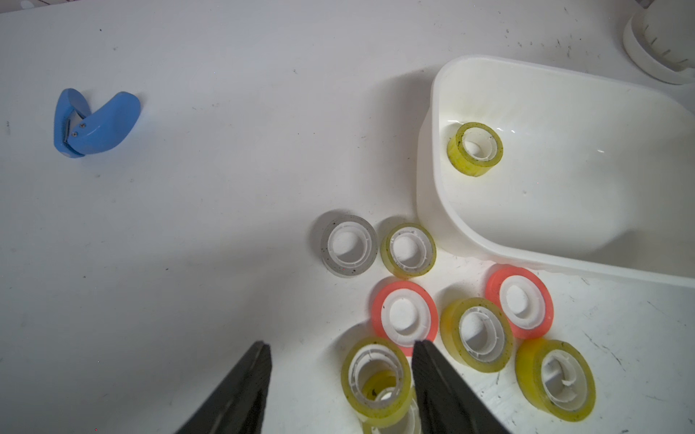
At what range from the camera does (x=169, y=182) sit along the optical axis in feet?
0.716

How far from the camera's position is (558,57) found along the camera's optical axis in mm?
321

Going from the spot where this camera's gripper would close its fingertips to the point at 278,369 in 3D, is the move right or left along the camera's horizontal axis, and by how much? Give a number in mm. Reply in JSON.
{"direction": "left", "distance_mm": 48}

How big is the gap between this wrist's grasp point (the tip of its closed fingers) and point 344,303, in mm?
104

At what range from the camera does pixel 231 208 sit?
0.215 m

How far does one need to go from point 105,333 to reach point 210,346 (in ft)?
0.246

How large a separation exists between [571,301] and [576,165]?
137 millimetres

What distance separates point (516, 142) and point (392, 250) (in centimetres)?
18.7

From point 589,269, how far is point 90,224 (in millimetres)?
369

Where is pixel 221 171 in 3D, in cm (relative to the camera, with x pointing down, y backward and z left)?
(-3.5, -22.6, 11.2)

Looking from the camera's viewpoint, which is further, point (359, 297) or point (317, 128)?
point (317, 128)

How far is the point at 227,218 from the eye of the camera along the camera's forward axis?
0.212m

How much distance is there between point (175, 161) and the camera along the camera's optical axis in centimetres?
22.5

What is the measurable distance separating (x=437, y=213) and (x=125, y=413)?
0.247m

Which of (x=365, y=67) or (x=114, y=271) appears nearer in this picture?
(x=114, y=271)

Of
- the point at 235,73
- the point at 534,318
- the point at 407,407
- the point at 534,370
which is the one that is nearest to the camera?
the point at 407,407

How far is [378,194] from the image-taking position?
9.12 inches

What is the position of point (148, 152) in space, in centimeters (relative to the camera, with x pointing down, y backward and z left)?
(-5.2, -22.6, 18.1)

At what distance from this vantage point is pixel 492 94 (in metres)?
0.234

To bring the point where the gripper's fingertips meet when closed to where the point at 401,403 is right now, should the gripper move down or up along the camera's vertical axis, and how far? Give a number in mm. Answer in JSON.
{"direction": "down", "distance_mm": 63}

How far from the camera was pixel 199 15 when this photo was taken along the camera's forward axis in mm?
290

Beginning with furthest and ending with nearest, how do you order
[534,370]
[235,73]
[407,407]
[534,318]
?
[235,73] → [534,318] → [534,370] → [407,407]

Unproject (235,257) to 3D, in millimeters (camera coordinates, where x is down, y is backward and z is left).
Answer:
(35, -202, 89)

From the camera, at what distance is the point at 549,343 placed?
0.187m

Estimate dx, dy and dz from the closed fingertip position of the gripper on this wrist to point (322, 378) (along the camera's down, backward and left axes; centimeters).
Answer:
(6.4, -8.4, 1.5)

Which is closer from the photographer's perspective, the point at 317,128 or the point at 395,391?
the point at 395,391

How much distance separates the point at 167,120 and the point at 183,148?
3.6 centimetres
